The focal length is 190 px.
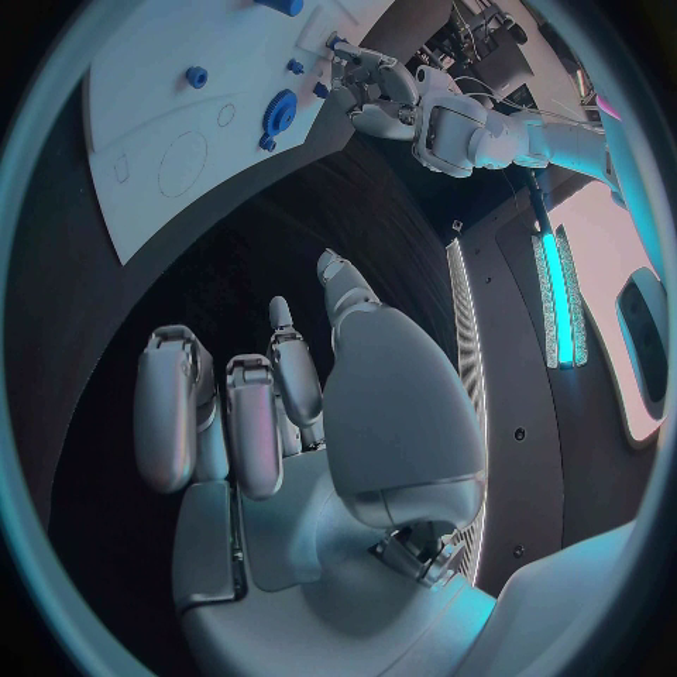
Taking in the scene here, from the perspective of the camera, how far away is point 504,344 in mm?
1115

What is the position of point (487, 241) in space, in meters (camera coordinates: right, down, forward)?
(1.825, -0.916, 1.710)

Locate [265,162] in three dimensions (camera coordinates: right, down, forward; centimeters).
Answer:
(-13.0, -27.1, 29.5)

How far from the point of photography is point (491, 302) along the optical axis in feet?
4.53

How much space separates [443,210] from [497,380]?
7.070ft

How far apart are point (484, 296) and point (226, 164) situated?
2071mm

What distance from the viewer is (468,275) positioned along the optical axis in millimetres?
1820

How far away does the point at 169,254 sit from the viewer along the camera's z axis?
0.676 feet

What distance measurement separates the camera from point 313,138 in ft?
1.27

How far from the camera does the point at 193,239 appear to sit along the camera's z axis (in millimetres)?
243

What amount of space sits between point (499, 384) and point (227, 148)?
1648 mm

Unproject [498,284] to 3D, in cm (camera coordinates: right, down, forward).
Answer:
(156.1, -40.9, 137.0)

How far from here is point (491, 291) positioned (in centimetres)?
142.8

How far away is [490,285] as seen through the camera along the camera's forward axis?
57.71 inches

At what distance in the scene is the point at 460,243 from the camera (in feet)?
7.35

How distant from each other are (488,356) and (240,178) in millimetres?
1728

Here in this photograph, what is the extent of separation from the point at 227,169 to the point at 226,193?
0.06 metres

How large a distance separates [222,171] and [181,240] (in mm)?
102
